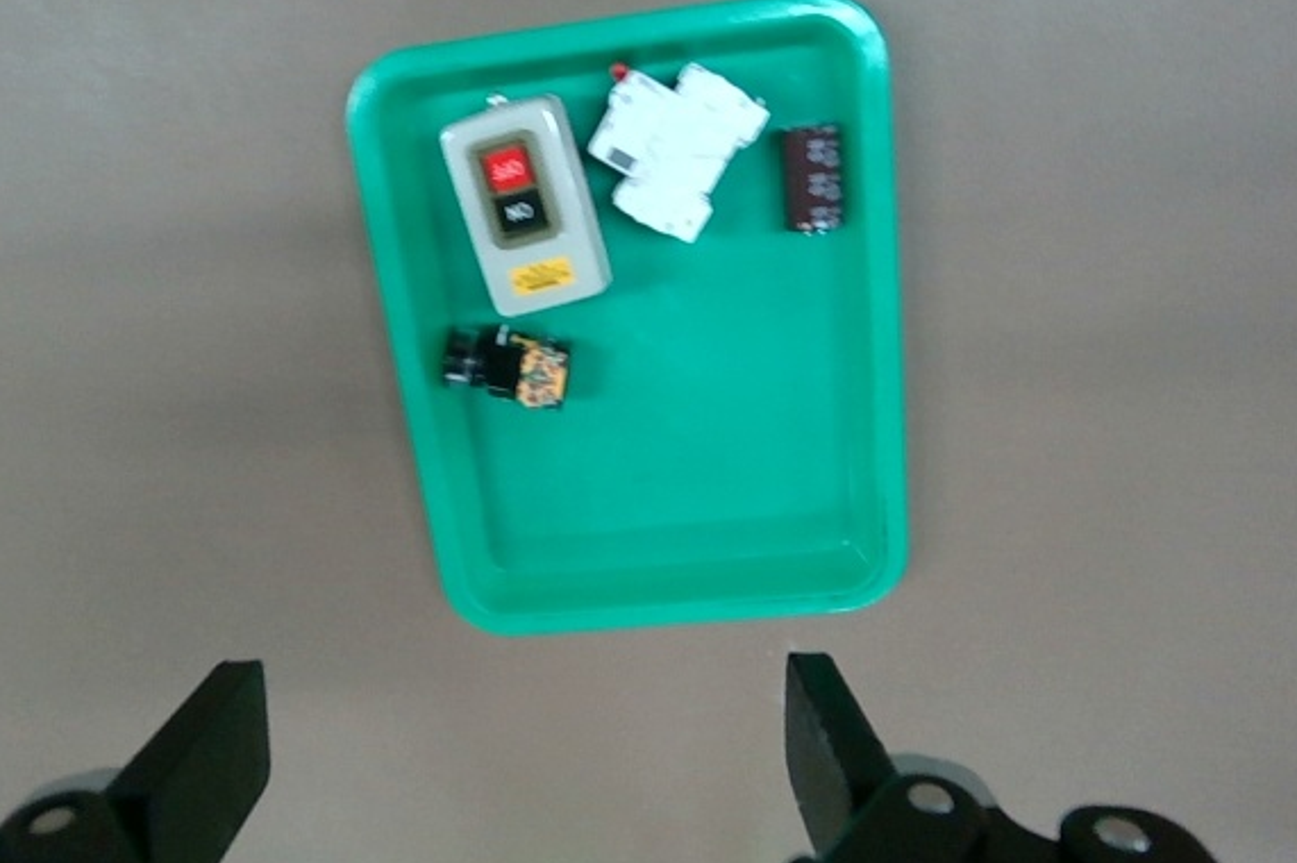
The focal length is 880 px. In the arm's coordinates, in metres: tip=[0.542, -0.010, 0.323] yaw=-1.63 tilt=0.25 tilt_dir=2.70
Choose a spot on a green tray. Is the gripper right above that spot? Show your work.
Green tray: pixel (762, 516)
Where the gripper would land: (622, 268)
Offset right in the image ≈ 0.081 m
Offset up in the image ≈ -0.148 m
Image right, in the arm's axes = (cos(yaw), sin(yaw)) = (cos(-1.63), sin(-1.63)) = (-0.059, -0.998)
Image up, in the arm's axes = (-sin(yaw), cos(yaw)) = (0.998, -0.059)
Move = offset right · image right + offset up · image up = 0.081 · (-0.059, -0.998) + (-0.148) · (0.998, -0.059) = (-0.152, -0.072) m
New position = tip + move = (0.542, -0.010) + (-0.152, -0.072) = (0.390, -0.082) m
Distance to move = √((-0.152)² + (-0.072)²) = 0.168 m
Lined up (within 0.02 m)? 0.168 ≥ 0.02, so no
